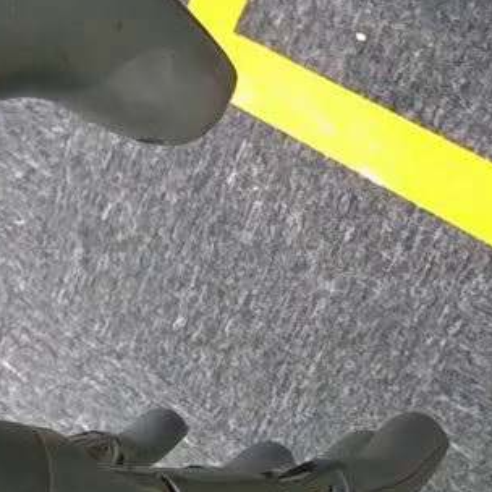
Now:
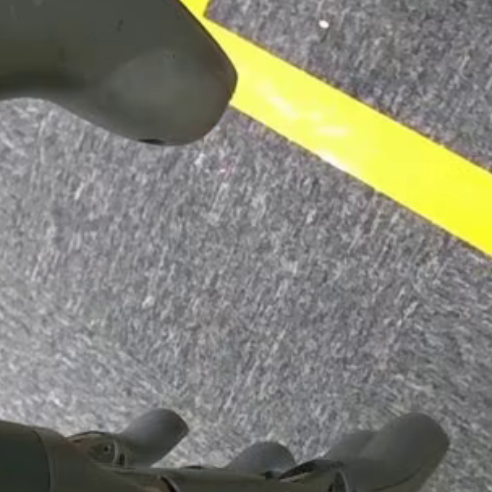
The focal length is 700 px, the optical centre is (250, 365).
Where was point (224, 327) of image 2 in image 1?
[258, 349]
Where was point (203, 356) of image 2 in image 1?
[236, 378]
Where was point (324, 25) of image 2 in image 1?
[361, 37]
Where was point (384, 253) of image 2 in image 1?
[426, 270]
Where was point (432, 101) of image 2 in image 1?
[476, 113]
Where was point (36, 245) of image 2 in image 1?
[62, 266]
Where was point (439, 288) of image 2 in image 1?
[485, 306]
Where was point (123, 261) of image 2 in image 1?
[153, 282]
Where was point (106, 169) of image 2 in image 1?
[134, 188]
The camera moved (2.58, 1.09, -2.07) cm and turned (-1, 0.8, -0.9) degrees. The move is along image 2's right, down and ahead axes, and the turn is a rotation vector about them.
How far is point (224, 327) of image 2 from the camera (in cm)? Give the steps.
Match in image 1: (258, 349)
Lens distortion: small
Corrected for the turn = (258, 349) rotated by (1, -0.8, 0.9) degrees = (249, 337)
Shift in x = 249 − 224 = 25 px
Pixels from centre = 249 − 250 = -1 px
Depth = (focal length × move right − pixels from centre × move ahead) / shift = (700 × 2.58 − (-1) × (-2.07)) / 25 = (1806 − 2.07) / 25 = 1803.93 / 25 = 72.2 cm
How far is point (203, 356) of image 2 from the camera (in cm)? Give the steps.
Match in image 1: (236, 378)
Lens distortion: small
Corrected for the turn = (236, 378) rotated by (1, -0.8, 0.9) degrees = (226, 365)
Shift in x = 226 − 203 = 23 px
Pixels from centre = 226 − 250 = -24 px
Depth = (focal length × move right − pixels from centre × move ahead) / shift = (700 × 2.58 − (-24) × (-2.07)) / 23 = (1806 − 49.68) / 23 = 1756.32 / 23 = 76.4 cm
